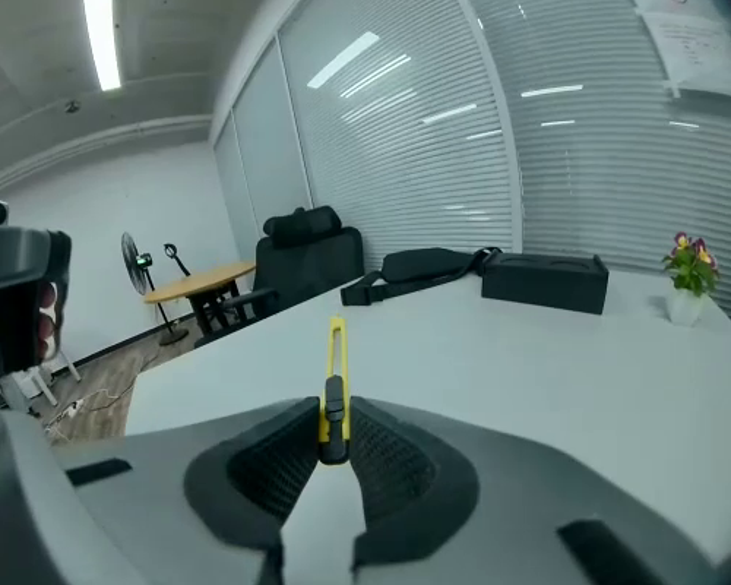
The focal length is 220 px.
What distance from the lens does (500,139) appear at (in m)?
0.547

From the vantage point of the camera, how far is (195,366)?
342 mm

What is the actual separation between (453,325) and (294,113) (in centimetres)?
145.5

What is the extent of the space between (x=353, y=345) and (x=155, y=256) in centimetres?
329.7

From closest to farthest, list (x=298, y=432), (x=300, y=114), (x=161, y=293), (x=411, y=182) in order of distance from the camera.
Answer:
1. (x=298, y=432)
2. (x=411, y=182)
3. (x=300, y=114)
4. (x=161, y=293)

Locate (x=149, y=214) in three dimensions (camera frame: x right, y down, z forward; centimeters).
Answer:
(-279.0, -105.1, 199.4)

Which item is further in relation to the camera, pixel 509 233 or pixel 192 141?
pixel 192 141

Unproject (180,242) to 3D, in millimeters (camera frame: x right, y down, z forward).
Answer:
(-2470, -695, 2320)

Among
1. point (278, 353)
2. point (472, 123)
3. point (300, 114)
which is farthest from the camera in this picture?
point (300, 114)

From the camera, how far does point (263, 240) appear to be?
1.349 metres

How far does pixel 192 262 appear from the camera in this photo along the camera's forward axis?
8.053ft

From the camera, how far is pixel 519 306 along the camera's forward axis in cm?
39.2

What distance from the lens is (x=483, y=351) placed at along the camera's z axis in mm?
296

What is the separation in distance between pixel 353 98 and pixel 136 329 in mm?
3557

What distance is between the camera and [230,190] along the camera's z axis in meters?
2.291

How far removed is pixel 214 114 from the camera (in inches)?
75.32

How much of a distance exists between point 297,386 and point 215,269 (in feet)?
6.442

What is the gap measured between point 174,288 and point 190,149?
2.416 m

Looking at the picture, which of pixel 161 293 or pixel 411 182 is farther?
pixel 161 293

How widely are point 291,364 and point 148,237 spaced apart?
3.302 m

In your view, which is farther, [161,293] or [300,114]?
[161,293]

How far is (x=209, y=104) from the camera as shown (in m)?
1.888

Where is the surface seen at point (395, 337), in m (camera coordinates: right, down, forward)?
(0.052, 0.076, 0.371)
